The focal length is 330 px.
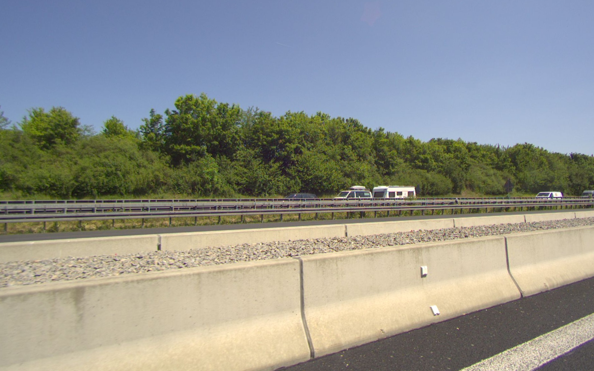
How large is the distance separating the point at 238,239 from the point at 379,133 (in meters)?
57.3

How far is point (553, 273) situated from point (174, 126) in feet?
141

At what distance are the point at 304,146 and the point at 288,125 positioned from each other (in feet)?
13.3

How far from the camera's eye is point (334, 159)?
55.0m

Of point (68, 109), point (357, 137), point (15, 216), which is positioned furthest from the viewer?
point (357, 137)

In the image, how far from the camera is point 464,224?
8.07 m

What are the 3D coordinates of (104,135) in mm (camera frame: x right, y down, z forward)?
(-24297, -6050, 41584)

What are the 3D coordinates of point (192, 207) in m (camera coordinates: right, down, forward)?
(-5.56, 1.16, 17.65)

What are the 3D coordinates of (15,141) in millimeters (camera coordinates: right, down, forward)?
(-31073, -4711, 36073)

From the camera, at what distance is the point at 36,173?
33.1 meters

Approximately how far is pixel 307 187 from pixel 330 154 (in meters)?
6.67

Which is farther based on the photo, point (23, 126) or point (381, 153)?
point (381, 153)

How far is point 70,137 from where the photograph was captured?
38810 mm

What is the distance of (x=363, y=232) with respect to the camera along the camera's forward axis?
686 cm

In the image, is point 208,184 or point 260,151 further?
point 260,151

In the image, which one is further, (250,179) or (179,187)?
(250,179)

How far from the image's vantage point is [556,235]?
5824 millimetres

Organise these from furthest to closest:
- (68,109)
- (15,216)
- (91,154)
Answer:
(68,109) → (91,154) → (15,216)

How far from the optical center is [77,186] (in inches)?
1342

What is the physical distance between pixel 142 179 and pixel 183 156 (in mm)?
6648

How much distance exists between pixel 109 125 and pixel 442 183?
56.0m

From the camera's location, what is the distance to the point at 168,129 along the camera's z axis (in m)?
45.0

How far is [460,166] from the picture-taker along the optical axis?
71.1 metres
